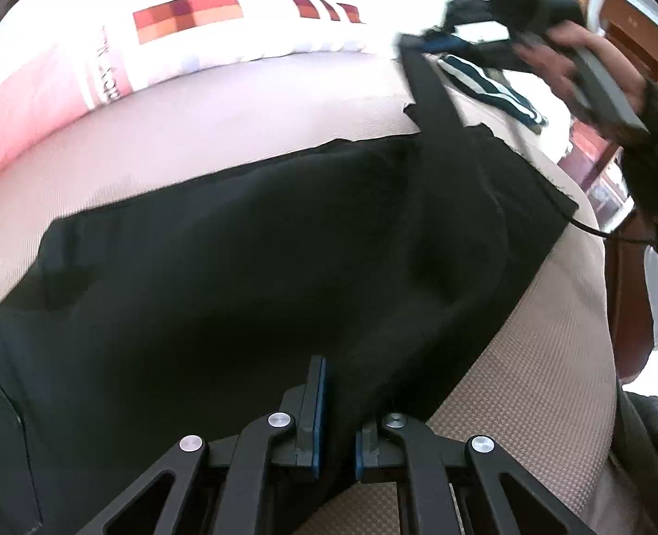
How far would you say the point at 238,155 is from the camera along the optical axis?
0.737 feet

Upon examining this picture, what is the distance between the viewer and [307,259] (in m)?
0.159

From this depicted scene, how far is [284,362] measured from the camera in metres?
0.128

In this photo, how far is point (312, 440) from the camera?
2.66 inches

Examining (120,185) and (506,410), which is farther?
(120,185)

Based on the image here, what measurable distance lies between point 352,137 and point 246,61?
0.334 m

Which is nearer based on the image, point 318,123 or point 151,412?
point 151,412

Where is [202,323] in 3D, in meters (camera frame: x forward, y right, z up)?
(0.127, -0.061, -0.026)

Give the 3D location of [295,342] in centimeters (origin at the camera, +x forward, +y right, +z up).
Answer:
(13.4, -1.6, -3.6)

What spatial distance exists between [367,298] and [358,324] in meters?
0.016

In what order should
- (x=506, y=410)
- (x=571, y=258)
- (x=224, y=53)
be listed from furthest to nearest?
1. (x=224, y=53)
2. (x=571, y=258)
3. (x=506, y=410)

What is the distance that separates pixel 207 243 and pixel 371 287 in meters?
0.095

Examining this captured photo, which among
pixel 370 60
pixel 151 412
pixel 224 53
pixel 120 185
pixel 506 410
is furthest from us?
pixel 370 60

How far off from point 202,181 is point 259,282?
10.5cm

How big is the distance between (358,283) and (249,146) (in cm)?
16.6

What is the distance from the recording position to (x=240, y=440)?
0.064 m

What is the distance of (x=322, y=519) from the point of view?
0.090 meters

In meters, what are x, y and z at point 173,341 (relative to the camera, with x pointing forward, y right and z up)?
(0.120, -0.075, -0.034)

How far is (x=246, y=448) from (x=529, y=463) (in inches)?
6.43

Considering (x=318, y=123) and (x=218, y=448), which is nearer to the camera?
(x=218, y=448)

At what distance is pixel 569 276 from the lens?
20.9 cm

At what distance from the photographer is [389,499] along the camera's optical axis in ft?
0.320

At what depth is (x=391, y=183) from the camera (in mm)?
203
